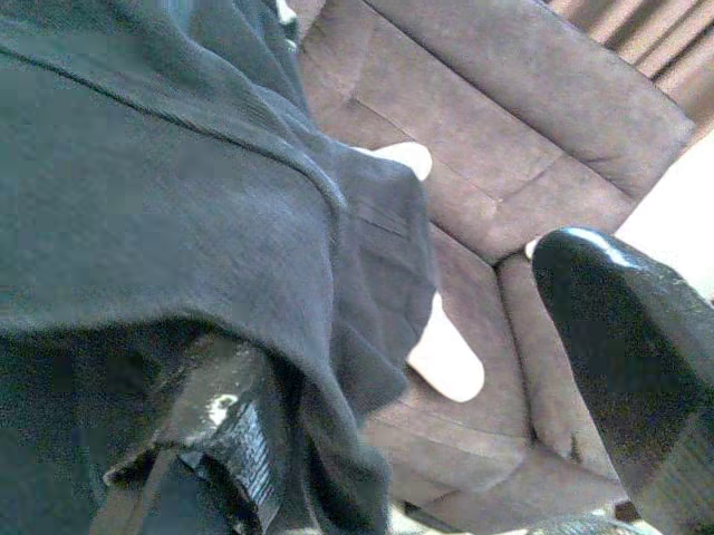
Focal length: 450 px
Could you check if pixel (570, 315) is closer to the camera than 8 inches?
yes
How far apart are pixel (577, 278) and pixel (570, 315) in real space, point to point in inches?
approx. 0.4 inches
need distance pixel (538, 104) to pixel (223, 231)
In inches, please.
approx. 39.3 inches
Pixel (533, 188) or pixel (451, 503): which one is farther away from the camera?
pixel (533, 188)
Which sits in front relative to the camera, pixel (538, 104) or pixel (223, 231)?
pixel (223, 231)
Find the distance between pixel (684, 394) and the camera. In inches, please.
approx. 2.4 inches
